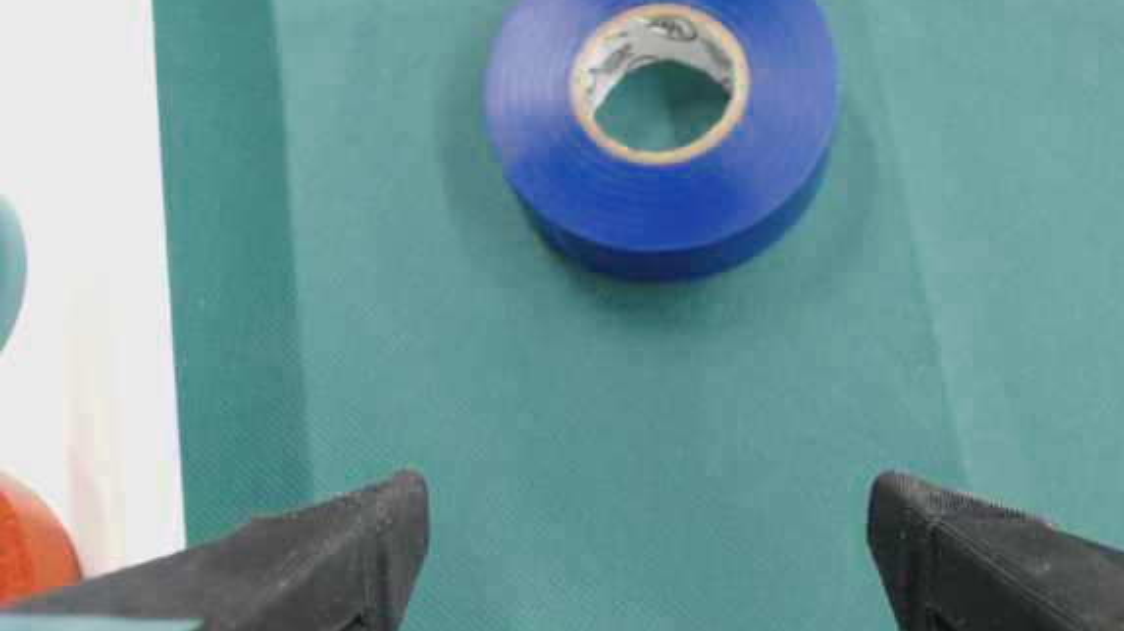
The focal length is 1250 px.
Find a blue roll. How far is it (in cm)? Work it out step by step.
Pixel: (691, 210)
Opposite edges: (491, 135), (832, 135)
Size in pixels = 832 - 491 = 341 px
Physical size ≈ 6.9 cm
Distance from the camera = focal length · physical size / size in pixels = 1250 · 6.9 / 341 = 25.3 cm
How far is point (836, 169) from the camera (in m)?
0.266
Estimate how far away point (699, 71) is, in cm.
27.4
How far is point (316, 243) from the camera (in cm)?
27.3
